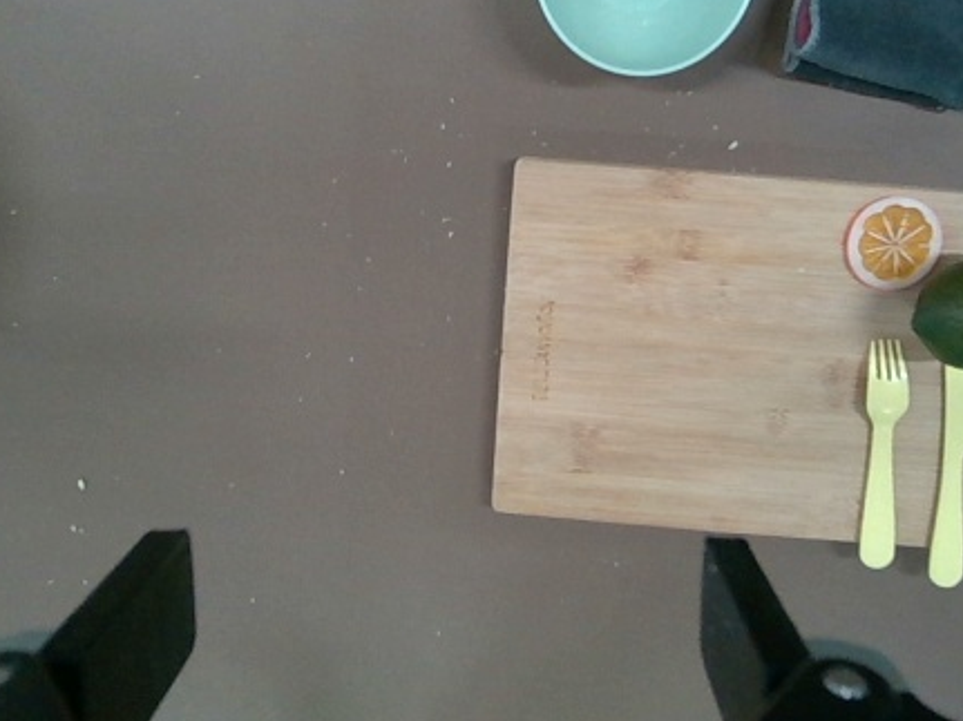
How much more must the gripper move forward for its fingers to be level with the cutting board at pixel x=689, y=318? roughly 14.8 in
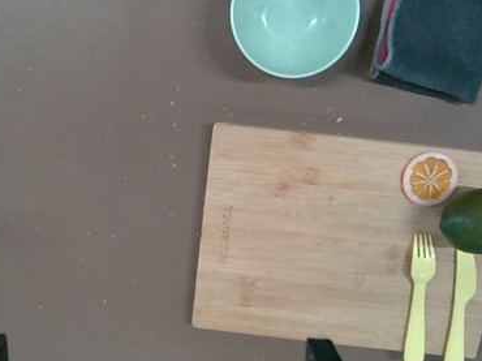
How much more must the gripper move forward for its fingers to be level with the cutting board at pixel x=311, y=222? roughly 15.0 in
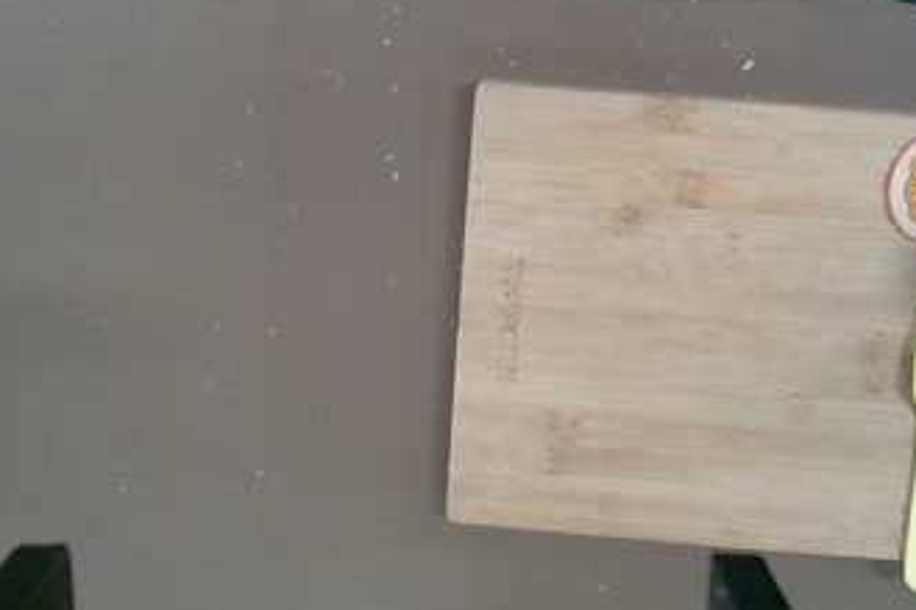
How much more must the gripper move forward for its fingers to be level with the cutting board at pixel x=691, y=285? roughly 14.8 in
